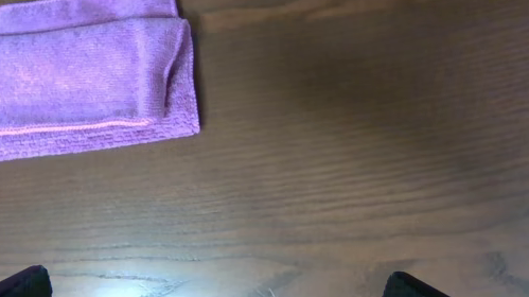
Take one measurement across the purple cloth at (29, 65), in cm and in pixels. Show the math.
Physical size ~ 12.1 cm
Opposite edges: (21, 3), (41, 155)
Size in pixels = sqrt((41 - 21)**2 + (155 - 3)**2) = 153 px
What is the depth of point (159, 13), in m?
0.250
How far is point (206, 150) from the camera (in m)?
0.253
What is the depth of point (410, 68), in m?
0.242
